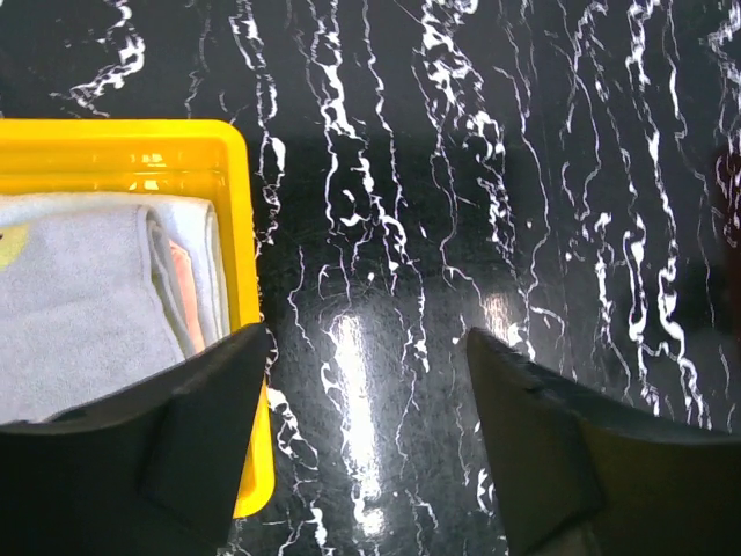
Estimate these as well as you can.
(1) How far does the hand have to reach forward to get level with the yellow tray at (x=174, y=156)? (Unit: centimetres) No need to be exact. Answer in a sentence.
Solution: The yellow tray at (x=174, y=156) lies ahead of the gripper tips, along the gripper axis, by 18 cm.
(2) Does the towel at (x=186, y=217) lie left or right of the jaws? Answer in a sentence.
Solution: In the photo, the towel at (x=186, y=217) is found to the left of the gripper.
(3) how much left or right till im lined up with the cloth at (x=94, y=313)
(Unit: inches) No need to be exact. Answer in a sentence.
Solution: The left/right displacement of the cloth at (x=94, y=313) relative to the tool tip is 6 in left.
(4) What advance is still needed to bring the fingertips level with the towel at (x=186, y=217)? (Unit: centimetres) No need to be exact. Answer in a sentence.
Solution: Only counting the approach direction, the towel at (x=186, y=217) is forward of the fingertip plane by 15 cm.
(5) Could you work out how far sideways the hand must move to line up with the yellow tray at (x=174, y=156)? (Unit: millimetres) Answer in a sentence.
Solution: The lateral offset of the yellow tray at (x=174, y=156) from the gripper fingertips is 134 mm left.
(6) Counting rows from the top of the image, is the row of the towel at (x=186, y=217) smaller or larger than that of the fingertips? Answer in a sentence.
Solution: The row number is smaller for the towel at (x=186, y=217).
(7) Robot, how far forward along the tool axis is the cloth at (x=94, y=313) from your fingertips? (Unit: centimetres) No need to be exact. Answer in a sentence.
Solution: Moving straight along its axis, the tool tip reaches the level of the cloth at (x=94, y=313) after 7 cm.
